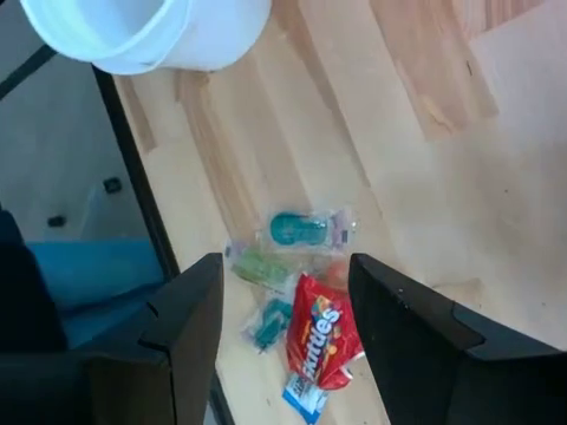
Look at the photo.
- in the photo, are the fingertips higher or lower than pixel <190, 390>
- Higher
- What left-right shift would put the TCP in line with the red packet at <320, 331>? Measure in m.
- 0.031 meters to the right
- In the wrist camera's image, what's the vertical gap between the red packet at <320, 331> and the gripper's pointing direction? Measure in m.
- 0.115 meters down
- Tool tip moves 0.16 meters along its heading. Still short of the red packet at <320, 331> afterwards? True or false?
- False
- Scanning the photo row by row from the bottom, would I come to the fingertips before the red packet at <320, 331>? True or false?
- False
